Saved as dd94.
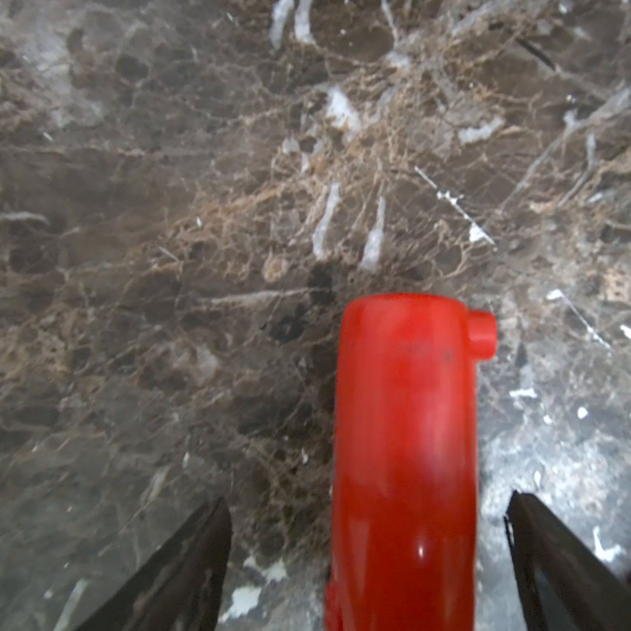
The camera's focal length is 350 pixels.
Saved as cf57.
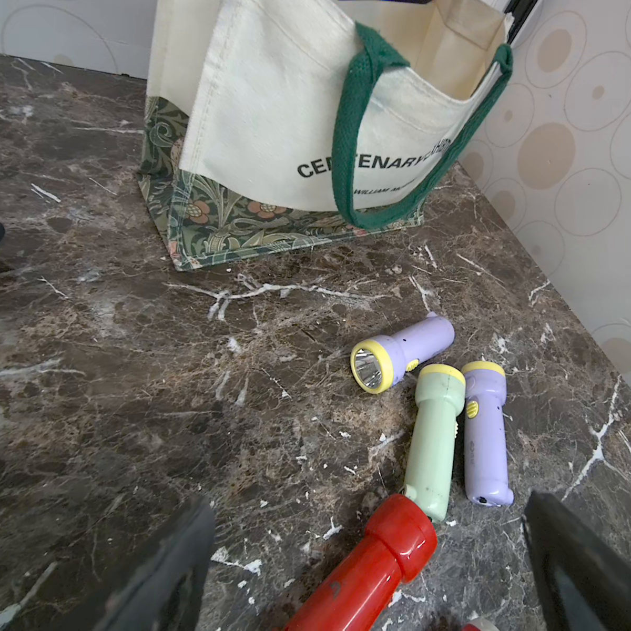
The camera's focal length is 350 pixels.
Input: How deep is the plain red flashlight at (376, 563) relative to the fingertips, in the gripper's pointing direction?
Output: Approx. 7.2 cm.
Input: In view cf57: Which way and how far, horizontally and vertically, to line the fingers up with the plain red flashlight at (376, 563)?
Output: Move 0.5 cm right and 14.5 cm down to align with the plain red flashlight at (376, 563).
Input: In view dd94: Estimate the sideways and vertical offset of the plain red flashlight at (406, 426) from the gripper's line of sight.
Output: Needs 0.8 cm right and 3.3 cm up to point at the plain red flashlight at (406, 426).
